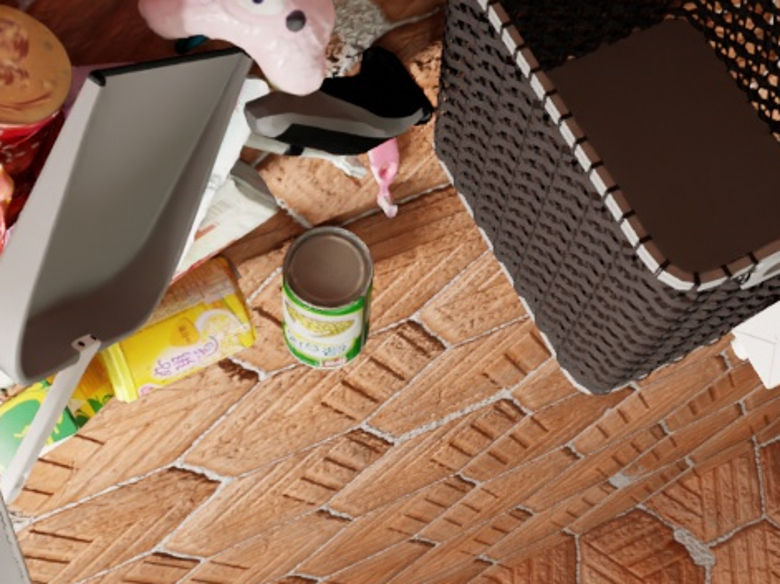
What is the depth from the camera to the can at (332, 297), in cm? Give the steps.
Edge pixels: (327, 225), (327, 368)
Physical size across the line of sight ≈ 10.7 cm
Size in the image = 368 − 225 = 143 px
Focal length ≈ 1520 px
Depth = focal length × physical size ÷ size in the image = 1520 × 10.7 ÷ 143 = 113.7 cm
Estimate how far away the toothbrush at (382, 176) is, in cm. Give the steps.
Edge pixels: (382, 143), (391, 217)
Physical size across the line of sight ≈ 5.2 cm
Size in the image = √((391 − 382)² + (217 − 143)²) = 75 px
Depth = focal length × physical size ÷ size in the image = 1520 × 5.2 ÷ 75 = 105.4 cm
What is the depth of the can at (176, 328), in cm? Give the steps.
Edge pixels: (102, 363), (244, 296)
Physical size across the line of sight ≈ 10.7 cm
Size in the image = √((244 − 102)² + (363 − 296)²) = 157 px
Depth = focal length × physical size ÷ size in the image = 1520 × 10.7 ÷ 157 = 103.6 cm
